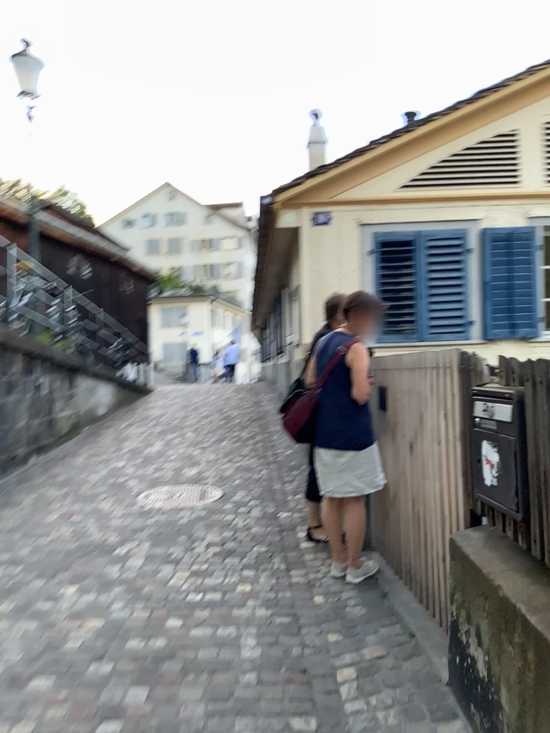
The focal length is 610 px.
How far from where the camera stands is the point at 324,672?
2461 mm

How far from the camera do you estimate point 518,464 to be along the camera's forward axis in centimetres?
185

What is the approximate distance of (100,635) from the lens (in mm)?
2746

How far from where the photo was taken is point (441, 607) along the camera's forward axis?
2.45 metres

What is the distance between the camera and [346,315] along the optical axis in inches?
135

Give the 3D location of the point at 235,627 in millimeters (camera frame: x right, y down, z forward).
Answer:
(-181, 1248, 2838)

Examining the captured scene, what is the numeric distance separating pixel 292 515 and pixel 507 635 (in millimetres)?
2874

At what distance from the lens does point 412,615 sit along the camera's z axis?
110 inches

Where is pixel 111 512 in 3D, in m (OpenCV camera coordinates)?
(-1.20, 1.14, 4.53)

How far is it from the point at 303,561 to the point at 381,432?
92cm

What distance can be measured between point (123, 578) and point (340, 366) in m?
1.68

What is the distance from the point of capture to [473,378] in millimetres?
2109

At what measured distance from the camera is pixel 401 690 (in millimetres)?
2271

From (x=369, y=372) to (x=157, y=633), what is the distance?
168 cm

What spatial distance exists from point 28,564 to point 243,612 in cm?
141

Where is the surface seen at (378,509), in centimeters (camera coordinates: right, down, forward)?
(62, 90, 365)

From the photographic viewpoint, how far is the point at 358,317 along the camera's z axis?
11.2 ft

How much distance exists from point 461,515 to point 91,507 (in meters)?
3.22
